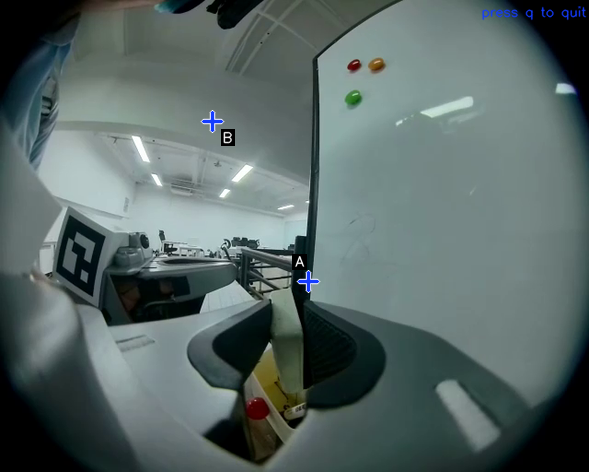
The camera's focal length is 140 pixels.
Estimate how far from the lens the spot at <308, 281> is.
22 centimeters.
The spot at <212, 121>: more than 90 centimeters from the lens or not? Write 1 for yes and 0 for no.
1
